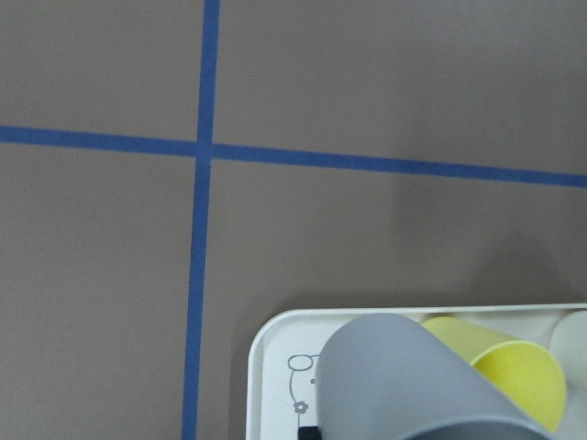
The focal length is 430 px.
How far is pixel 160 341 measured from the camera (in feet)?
0.920

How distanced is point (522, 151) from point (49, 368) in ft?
1.184

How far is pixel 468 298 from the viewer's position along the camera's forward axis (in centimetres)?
32.3

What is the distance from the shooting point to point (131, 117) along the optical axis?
0.264 m

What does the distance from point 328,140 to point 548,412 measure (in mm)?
219

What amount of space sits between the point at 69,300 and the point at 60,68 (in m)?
0.141

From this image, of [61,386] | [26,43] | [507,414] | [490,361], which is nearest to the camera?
[507,414]

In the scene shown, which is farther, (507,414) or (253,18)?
(253,18)

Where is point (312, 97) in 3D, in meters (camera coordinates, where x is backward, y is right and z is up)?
(-0.285, 0.012, 0.084)

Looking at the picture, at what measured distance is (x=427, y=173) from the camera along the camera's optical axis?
30.7cm

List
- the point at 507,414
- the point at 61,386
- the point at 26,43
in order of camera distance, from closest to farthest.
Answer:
the point at 507,414, the point at 26,43, the point at 61,386

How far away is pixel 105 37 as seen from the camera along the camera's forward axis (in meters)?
0.257

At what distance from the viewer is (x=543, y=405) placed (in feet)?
0.858

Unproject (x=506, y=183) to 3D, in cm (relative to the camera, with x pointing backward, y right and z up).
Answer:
(-32.0, 16.0, 2.9)

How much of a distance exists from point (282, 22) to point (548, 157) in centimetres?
22.3

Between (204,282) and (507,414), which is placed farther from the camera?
(204,282)

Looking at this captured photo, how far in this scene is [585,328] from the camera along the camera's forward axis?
323mm

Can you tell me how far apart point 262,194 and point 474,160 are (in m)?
0.158

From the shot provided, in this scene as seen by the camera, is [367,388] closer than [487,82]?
Yes

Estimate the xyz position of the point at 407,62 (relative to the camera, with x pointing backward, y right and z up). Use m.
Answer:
(-0.296, 0.079, 0.111)

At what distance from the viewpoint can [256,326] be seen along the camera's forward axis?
292 millimetres

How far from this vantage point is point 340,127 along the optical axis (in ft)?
0.954

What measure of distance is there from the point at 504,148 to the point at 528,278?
10.3 cm
